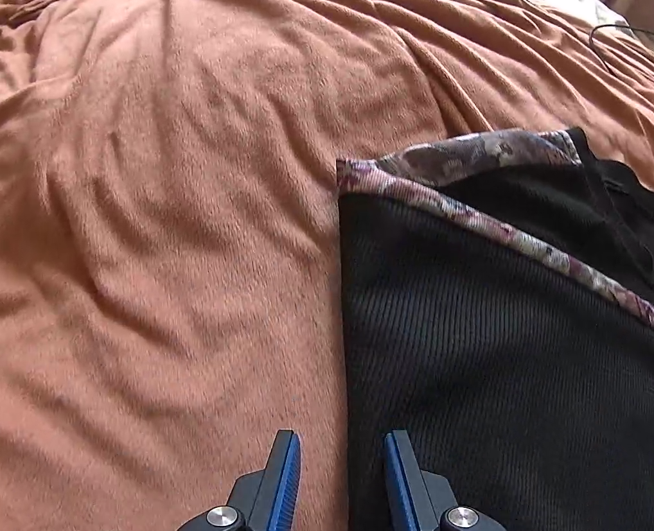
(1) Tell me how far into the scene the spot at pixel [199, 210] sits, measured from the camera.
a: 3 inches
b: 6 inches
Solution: b
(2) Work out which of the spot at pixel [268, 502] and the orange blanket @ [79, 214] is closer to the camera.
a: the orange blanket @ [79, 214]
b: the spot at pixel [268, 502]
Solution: b
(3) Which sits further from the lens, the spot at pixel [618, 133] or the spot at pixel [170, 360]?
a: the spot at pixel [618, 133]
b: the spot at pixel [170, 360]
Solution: a
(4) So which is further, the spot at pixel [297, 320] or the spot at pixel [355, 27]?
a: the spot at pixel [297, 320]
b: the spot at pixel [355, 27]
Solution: b
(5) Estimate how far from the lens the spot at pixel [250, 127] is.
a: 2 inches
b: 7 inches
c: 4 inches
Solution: b
